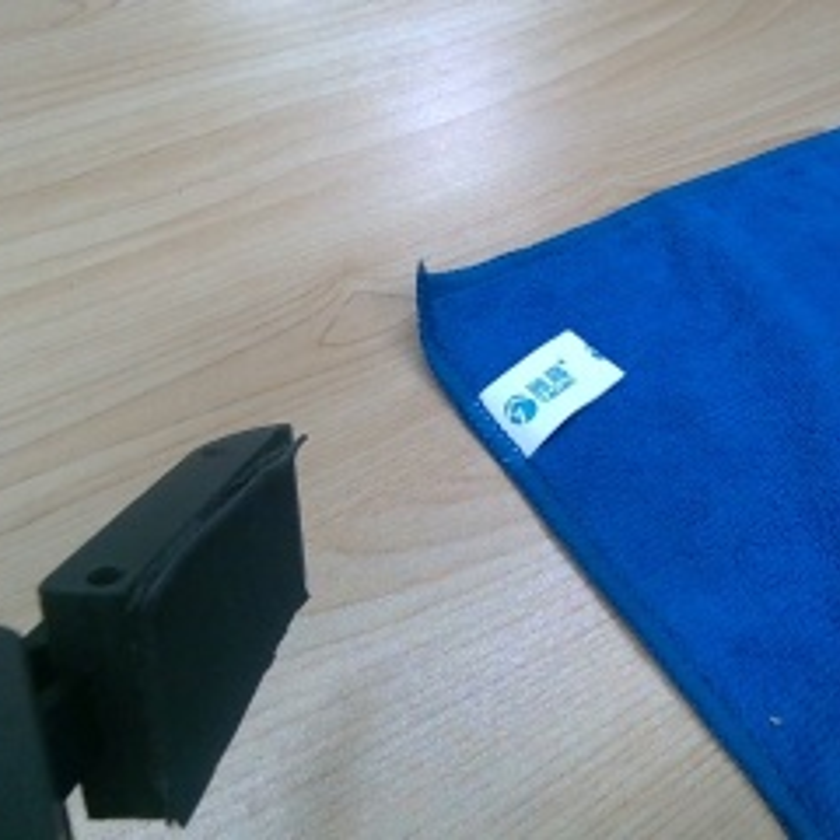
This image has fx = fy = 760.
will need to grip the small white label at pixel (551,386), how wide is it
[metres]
0.020
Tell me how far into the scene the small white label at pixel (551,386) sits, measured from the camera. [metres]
0.194
